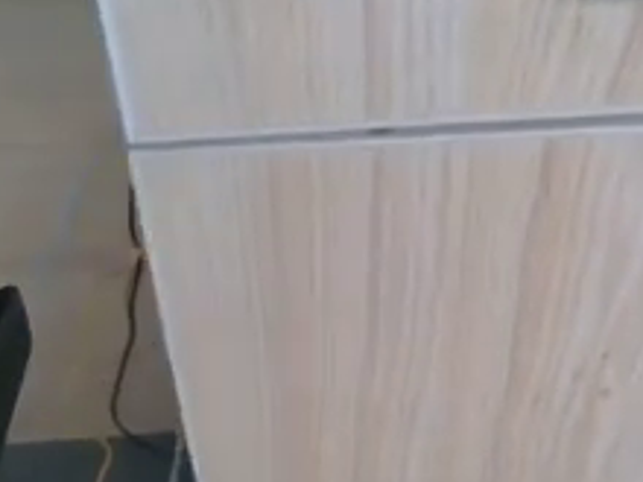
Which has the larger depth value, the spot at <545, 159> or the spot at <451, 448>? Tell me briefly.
Looks like the spot at <451, 448>.

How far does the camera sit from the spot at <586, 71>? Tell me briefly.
About 39.3 cm from the camera.

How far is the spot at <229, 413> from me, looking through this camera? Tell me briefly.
Maybe 52.6 cm.

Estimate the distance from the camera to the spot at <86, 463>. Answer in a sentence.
The spot at <86, 463> sits about 115.2 cm away.

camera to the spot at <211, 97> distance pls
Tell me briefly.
Roughly 37.7 cm.

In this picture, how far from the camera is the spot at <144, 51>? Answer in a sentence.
I'd say 35.9 cm.

